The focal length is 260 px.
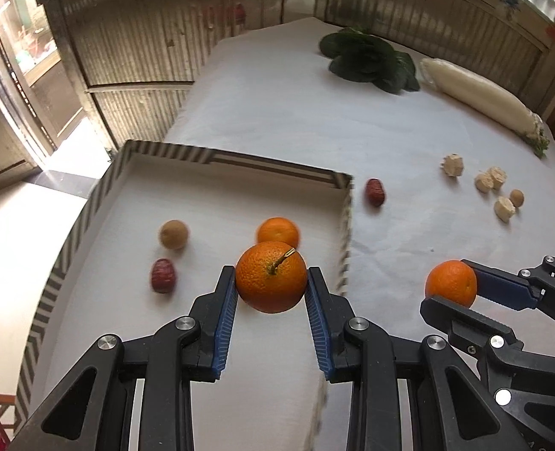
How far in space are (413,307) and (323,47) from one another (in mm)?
428

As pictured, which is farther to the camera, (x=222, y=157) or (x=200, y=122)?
(x=200, y=122)

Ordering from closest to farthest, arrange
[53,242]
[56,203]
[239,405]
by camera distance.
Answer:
1. [239,405]
2. [53,242]
3. [56,203]

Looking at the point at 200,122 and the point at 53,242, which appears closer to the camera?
the point at 200,122

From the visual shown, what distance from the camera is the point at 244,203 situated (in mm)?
235

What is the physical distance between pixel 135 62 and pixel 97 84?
23.7cm

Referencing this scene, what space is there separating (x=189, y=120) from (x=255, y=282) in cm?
27.0

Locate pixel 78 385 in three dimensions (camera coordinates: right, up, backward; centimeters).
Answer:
(-5.5, -4.6, -4.7)

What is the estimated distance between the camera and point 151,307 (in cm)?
18.5

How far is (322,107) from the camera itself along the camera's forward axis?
315mm

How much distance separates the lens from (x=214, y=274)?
0.664ft

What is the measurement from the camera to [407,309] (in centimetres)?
19.5

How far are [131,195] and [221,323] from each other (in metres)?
0.206

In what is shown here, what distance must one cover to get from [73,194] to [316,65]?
145.6 cm

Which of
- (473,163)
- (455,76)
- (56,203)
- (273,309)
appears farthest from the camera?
(56,203)

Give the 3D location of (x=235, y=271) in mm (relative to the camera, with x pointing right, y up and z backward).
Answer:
(-18, -20, -112)

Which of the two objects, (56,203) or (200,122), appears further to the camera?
(56,203)

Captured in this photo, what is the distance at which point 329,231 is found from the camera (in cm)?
22.5

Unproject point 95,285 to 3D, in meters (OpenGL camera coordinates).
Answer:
(-0.159, -0.055, -0.186)

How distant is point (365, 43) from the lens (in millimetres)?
318

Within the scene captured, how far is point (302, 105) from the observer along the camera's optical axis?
1.028ft

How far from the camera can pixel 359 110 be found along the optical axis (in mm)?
317

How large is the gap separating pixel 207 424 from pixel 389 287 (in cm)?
18.0
